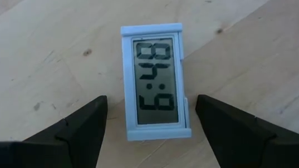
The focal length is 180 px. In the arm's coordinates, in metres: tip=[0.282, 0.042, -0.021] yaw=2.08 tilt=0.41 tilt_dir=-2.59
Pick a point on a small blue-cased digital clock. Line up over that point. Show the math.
Small blue-cased digital clock: at (154, 82)
Where the gripper would land: (151, 101)
Gap right in the picture ≈ 0.001 m
Gap up in the picture ≈ 0.011 m
Picture right, in the arm's axes = (cos(yaw), sin(yaw)) = (cos(2.08), sin(2.08)) = (-0.487, 0.873)
Picture up, in the arm's axes = (-sin(yaw), cos(yaw)) = (-0.873, -0.487)
Move = gap right × picture right + gap up × picture up = 0.001 × (-0.487, 0.873) + 0.011 × (-0.873, -0.487) = (-0.010, -0.004) m
New position = tip + move = (0.282, 0.042) + (-0.010, -0.004) = (0.272, 0.038) m
Distance to move = √((-0.010)² + (-0.004)²) = 0.011 m
Lined up to begin with (within 0.02 m)? 0.011 < 0.02, so yes
